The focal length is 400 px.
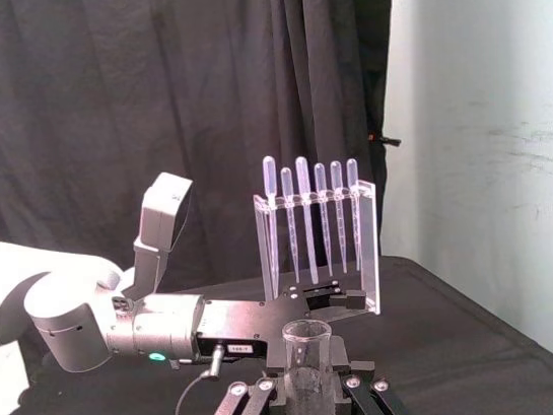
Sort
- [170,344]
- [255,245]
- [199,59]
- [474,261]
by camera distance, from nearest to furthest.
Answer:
[170,344] → [474,261] → [199,59] → [255,245]

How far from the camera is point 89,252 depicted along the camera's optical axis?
1.298 m

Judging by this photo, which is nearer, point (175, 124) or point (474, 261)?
point (474, 261)

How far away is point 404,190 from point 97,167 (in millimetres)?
991

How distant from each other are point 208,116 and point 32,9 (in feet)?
1.876

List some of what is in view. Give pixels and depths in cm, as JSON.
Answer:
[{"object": "test tube", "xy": [306, 367], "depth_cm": 14.7}]

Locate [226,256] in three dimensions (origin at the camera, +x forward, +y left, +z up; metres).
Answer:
(1.273, 0.158, -0.155)

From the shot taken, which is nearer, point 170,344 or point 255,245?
point 170,344

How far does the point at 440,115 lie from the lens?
42.62 inches

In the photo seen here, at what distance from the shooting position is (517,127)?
813 mm

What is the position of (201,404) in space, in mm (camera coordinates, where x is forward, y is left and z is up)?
(437, 83, -217)

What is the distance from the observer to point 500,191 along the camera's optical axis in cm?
88.7

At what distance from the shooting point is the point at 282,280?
28.74 inches

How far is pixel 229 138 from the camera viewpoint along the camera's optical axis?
1187 mm

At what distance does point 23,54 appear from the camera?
3.811ft

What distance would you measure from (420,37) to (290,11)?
43.5 cm

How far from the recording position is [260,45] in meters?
1.079

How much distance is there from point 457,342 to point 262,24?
90.5cm
